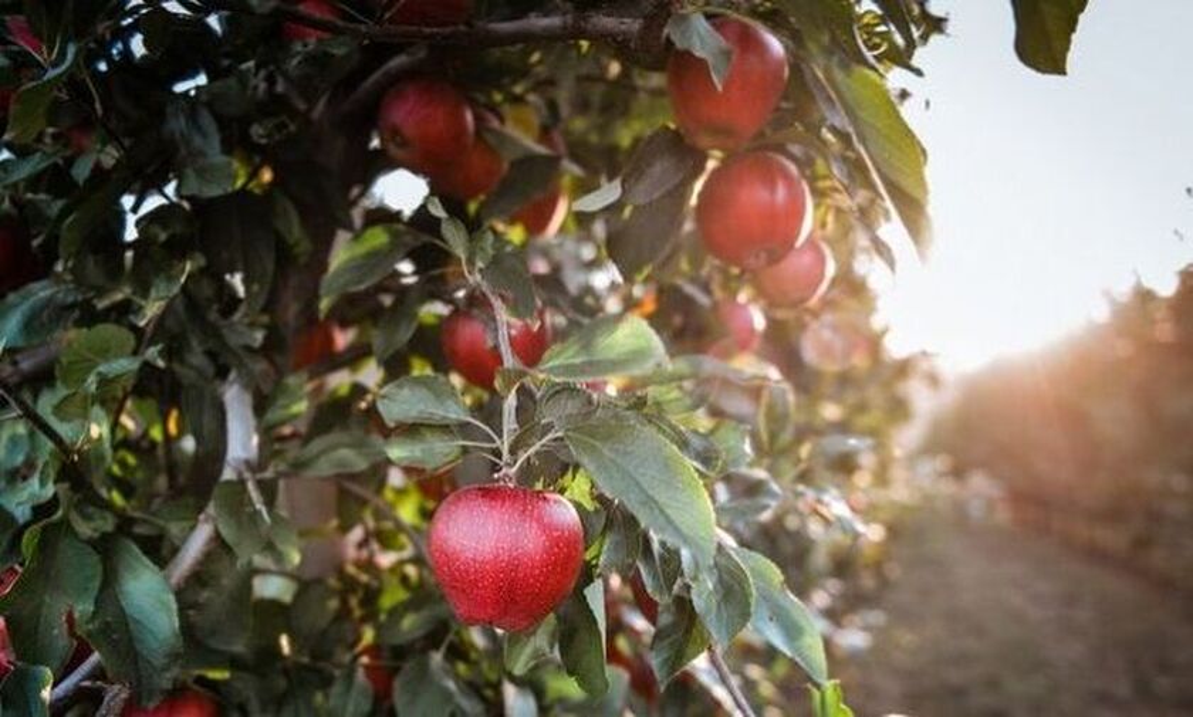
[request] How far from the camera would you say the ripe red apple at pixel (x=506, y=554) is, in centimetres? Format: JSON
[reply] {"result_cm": 74.2}
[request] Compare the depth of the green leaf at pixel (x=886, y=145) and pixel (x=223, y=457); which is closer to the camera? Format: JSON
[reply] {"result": "green leaf at pixel (x=886, y=145)"}
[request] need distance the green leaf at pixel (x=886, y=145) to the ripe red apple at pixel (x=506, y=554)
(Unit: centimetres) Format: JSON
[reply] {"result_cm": 28.9}
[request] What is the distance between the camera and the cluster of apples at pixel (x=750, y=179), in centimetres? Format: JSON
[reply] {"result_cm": 94.6}
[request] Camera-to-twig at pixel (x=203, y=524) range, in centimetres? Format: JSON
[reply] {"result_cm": 90.0}
